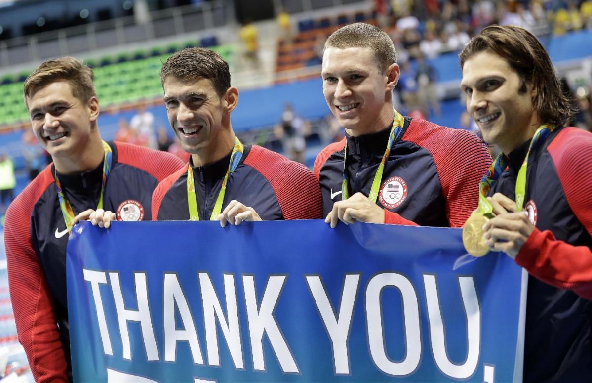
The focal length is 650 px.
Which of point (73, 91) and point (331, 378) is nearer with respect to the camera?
point (331, 378)

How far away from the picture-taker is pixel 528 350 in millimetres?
2139

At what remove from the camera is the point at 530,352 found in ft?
7.02

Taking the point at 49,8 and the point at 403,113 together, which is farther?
the point at 49,8

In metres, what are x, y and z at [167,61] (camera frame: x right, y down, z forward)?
(-0.59, -0.59, 2.96)

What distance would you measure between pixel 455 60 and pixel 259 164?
550 inches

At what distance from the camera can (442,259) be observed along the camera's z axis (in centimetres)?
234

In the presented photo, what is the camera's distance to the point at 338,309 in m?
2.50

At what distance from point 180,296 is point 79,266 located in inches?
23.6

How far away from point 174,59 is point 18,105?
2153cm

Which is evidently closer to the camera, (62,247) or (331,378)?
(331,378)

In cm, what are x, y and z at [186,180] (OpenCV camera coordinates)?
(-52, -5, 309)

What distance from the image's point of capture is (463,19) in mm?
19531

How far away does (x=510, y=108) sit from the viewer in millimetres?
2172

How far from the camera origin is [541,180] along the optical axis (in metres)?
2.07

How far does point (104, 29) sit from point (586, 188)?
2461cm

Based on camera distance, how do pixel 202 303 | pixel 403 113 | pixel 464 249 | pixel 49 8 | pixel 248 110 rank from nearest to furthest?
pixel 464 249, pixel 202 303, pixel 403 113, pixel 248 110, pixel 49 8

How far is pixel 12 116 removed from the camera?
72.4 ft

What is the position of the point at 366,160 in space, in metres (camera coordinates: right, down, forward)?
(0.31, -0.14, 2.86)

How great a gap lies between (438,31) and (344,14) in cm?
544

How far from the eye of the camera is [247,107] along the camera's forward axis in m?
17.4

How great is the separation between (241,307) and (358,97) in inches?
39.6

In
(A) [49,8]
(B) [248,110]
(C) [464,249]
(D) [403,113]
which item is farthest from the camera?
(A) [49,8]
